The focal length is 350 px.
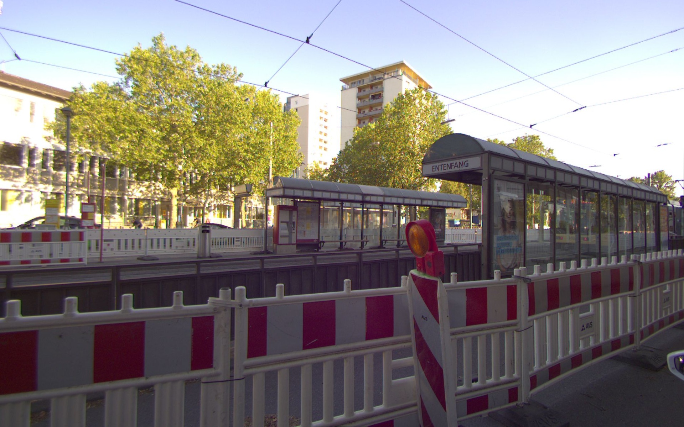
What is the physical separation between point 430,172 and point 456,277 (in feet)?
8.08

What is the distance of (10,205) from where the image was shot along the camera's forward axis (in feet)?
97.3

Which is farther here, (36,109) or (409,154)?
(409,154)

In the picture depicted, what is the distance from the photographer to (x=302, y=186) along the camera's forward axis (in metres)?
14.0

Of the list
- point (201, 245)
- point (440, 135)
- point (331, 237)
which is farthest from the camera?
point (331, 237)

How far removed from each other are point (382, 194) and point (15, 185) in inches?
1271

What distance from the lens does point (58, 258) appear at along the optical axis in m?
9.49

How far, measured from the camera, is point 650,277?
4.22 meters

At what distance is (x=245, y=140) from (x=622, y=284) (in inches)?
1276

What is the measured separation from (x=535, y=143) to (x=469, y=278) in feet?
226

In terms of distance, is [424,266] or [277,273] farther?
[277,273]

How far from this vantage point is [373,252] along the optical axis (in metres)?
15.4

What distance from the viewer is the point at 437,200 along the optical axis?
1902cm

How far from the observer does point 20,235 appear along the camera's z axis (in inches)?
358

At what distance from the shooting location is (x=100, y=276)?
8.95 meters

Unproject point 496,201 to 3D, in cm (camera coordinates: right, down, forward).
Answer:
(294, -28, 677)

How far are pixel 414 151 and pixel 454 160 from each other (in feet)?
120

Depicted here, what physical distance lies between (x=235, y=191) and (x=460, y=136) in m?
15.4

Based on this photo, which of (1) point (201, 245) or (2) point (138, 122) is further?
(2) point (138, 122)

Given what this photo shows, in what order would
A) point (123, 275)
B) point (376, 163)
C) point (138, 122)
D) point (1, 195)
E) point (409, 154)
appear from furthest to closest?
point (376, 163)
point (409, 154)
point (1, 195)
point (138, 122)
point (123, 275)

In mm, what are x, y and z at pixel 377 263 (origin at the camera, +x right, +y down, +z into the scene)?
(1139, 1608, 12375)

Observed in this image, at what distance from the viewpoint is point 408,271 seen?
5.42 meters

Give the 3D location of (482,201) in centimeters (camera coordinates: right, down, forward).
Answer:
(260, -26, 660)
